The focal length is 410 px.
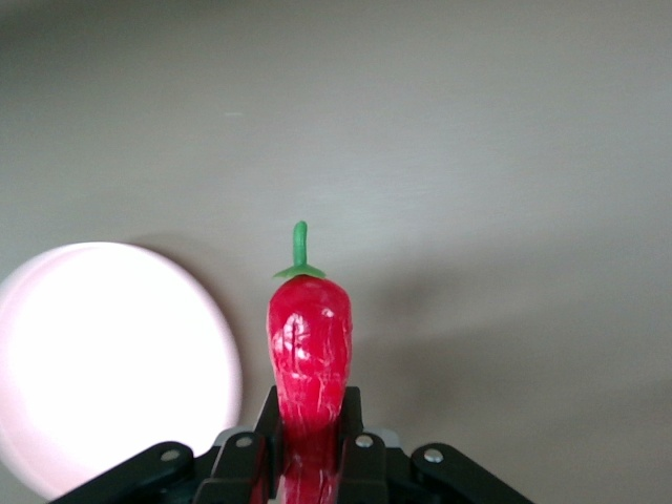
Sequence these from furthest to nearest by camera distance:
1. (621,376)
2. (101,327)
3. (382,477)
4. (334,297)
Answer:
(101,327), (621,376), (334,297), (382,477)

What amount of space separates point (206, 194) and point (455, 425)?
0.800 ft

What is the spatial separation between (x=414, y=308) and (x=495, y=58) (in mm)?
177

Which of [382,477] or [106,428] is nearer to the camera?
[382,477]

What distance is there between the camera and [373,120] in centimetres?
28.3

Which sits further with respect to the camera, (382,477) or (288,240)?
(288,240)

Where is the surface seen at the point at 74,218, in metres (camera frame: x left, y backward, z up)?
(0.207, -0.314, 0.029)

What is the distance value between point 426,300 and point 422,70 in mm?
158

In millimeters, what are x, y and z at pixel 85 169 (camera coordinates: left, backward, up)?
(196, -312, 67)

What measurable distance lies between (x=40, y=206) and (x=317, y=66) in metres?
0.242

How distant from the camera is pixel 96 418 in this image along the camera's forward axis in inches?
12.07

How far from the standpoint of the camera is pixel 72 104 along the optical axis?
312 millimetres

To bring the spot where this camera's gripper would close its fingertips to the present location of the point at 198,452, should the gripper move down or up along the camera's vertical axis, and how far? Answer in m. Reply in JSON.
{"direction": "down", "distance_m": 0.081}

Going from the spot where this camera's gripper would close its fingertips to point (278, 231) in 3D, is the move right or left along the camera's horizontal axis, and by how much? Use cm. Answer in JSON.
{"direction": "left", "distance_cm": 3.3}

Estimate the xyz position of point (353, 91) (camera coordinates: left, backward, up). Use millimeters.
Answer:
(-10, -284, 115)

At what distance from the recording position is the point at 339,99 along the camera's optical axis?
0.285 meters

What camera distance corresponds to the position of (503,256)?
0.275m

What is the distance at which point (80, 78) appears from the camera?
1.018ft

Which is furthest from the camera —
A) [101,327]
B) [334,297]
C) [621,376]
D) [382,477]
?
[101,327]

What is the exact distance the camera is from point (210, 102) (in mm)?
297

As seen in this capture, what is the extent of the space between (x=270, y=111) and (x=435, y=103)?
0.116 metres

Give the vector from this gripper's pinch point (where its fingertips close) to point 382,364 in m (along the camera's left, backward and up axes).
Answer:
(-0.041, -0.124, -0.015)

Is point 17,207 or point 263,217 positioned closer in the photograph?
point 263,217

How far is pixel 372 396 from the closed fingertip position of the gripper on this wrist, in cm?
13.6

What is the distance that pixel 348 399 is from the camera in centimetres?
14.8

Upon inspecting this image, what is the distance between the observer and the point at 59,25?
0.311 meters

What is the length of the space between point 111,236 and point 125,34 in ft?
0.504
